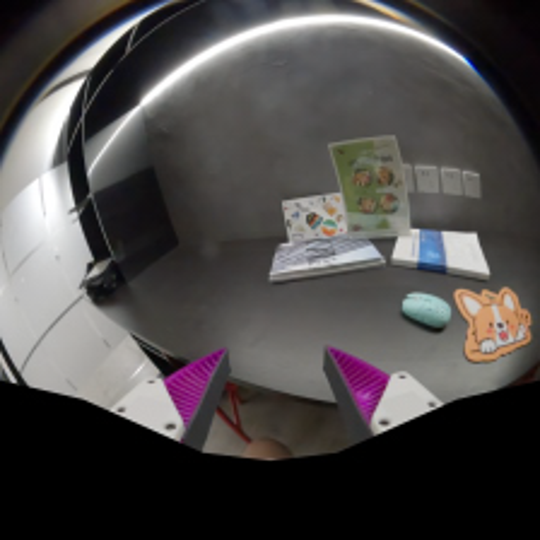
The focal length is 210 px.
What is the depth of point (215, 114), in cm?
67.8
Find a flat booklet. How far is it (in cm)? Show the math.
Location: (324, 256)
Edge pixels: (273, 263), (376, 248)
Span in the image = √((376 - 273)² + (263 - 248)²) = 104 px
Physical span ≈ 30.0 cm
Depth = focal length × physical span / span in the image = 210 × 30.0 / 104 = 60.6 cm
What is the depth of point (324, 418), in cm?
99.4
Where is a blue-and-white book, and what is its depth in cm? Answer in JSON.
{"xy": [442, 251], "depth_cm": 41.7}
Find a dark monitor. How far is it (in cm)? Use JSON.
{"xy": [126, 213], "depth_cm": 82.1}
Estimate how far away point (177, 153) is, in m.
0.84
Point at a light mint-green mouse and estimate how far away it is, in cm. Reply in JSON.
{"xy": [425, 309], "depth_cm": 28.1}
